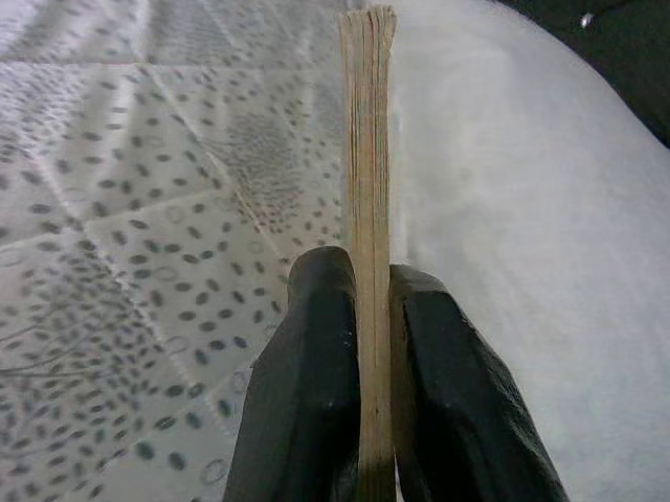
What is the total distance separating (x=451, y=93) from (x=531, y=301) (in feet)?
0.667

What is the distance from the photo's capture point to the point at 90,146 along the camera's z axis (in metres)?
0.233

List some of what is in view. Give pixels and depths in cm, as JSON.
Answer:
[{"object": "book", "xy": [367, 208], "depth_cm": 10.2}]

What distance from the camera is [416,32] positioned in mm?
438

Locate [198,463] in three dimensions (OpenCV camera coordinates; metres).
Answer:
(-0.062, 0.096, 0.191)

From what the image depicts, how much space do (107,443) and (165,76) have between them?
0.769 ft

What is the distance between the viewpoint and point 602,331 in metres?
0.234

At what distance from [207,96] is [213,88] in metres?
0.013

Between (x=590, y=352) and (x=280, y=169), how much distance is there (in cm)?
23.3

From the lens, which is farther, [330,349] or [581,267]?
[581,267]

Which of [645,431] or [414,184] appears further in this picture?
[414,184]

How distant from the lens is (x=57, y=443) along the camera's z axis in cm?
16.4

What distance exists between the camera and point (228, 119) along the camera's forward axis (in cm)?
31.4

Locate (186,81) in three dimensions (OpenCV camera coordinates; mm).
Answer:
(-108, -121, 306)

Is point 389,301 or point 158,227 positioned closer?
point 389,301

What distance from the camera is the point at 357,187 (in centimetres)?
10.5

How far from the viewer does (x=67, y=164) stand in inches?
8.66

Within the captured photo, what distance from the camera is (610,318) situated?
238 millimetres
